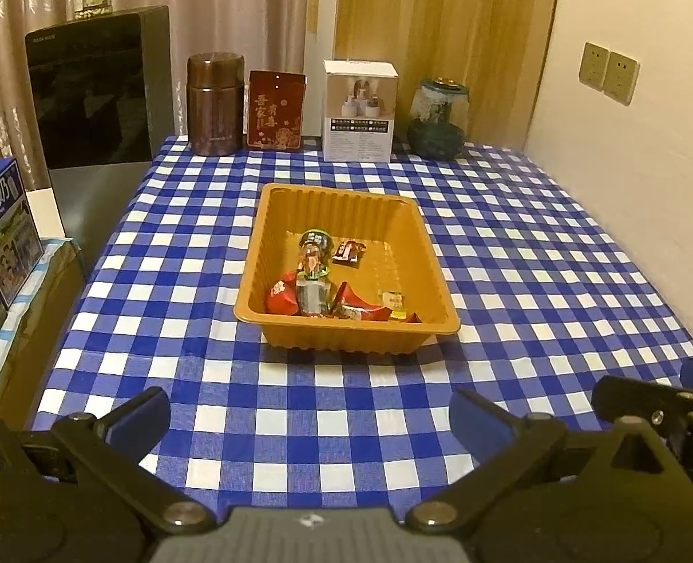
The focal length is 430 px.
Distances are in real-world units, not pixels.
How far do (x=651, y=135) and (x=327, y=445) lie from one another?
73.1 cm

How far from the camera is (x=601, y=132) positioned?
0.72m

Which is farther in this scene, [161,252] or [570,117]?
[570,117]

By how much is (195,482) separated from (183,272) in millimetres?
284

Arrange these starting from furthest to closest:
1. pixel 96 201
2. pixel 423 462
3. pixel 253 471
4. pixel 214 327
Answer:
pixel 96 201, pixel 214 327, pixel 423 462, pixel 253 471

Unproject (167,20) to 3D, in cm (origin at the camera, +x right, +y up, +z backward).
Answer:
(-47.7, 73.0, -94.4)

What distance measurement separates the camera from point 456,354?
45.6 cm

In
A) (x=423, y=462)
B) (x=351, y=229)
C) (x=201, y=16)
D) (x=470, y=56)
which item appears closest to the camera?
(x=423, y=462)

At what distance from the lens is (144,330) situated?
425 millimetres

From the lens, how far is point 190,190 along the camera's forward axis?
2.209 ft

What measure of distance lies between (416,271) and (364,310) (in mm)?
109

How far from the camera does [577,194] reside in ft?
2.71

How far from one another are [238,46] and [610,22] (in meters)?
1.38

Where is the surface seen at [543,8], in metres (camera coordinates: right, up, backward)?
(0.479, 0.636, -0.771)

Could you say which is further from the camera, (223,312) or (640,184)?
(640,184)

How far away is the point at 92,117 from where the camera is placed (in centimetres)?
84.8

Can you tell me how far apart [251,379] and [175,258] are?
0.22 m

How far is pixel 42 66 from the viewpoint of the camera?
28.68 inches

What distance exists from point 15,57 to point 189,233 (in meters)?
1.68

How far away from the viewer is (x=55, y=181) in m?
0.93

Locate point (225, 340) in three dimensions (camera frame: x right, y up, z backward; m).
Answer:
(-0.127, -0.062, -0.432)

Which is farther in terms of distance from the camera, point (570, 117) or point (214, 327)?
point (570, 117)

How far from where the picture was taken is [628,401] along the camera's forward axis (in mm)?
139
